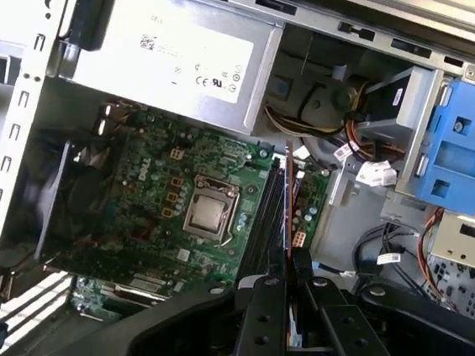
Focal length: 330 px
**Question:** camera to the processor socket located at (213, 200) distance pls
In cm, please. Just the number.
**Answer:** 37.0

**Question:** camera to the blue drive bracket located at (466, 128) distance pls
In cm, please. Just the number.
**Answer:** 21.7

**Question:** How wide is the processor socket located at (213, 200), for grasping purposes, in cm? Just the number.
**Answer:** 5.0

